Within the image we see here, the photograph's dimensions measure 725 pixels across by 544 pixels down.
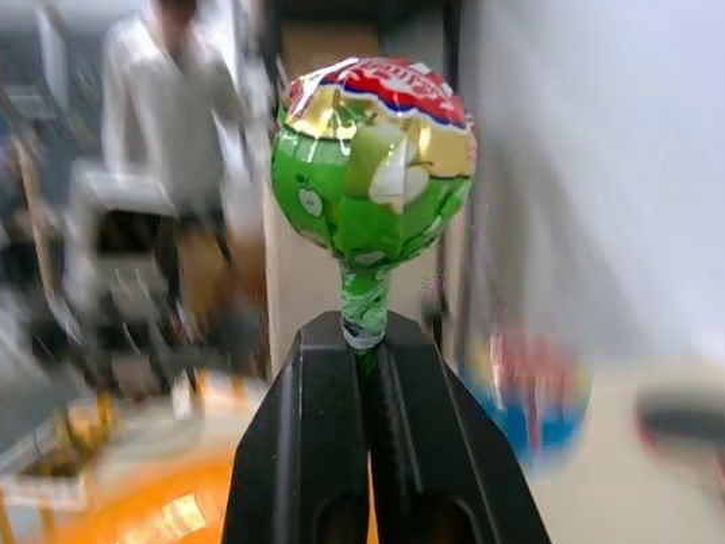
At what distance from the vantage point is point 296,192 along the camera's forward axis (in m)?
0.072

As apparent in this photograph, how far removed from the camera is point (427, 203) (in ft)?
0.235

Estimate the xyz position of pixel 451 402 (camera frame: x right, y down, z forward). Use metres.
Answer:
(0.011, 0.017, 0.070)

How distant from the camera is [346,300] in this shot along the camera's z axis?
79 mm

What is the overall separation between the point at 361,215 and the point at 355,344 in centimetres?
2.0

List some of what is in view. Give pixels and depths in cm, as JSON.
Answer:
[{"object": "green lollipop", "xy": [373, 154], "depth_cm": 6.9}]

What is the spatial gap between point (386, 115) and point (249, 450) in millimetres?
45

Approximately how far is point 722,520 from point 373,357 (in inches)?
19.31

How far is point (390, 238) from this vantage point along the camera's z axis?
0.233 ft

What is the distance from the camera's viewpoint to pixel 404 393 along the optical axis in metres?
0.070

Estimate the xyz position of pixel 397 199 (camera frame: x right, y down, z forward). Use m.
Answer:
(0.004, -0.009, 0.069)

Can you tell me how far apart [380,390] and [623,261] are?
3.003 ft

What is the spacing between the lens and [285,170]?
0.241 feet

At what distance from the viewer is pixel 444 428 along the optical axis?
6.6cm

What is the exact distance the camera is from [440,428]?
66mm
